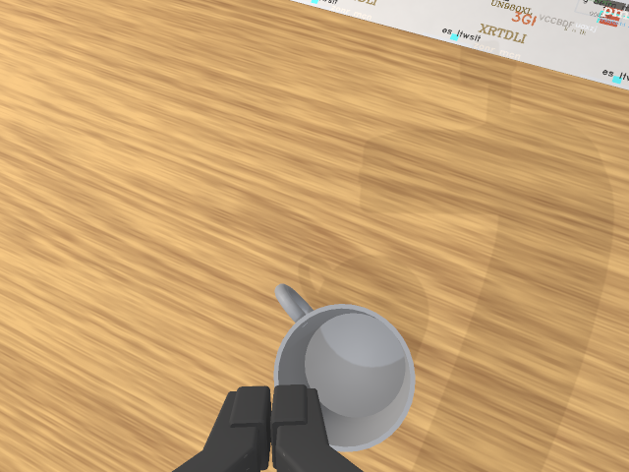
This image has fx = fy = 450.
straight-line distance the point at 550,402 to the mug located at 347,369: 0.161 m
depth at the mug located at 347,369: 0.382 m
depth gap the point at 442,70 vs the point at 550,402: 0.069 m
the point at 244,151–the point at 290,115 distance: 0.057 m
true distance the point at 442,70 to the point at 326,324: 0.259 m
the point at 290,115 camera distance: 0.442 m
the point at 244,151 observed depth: 0.442 m
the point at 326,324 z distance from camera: 0.392 m
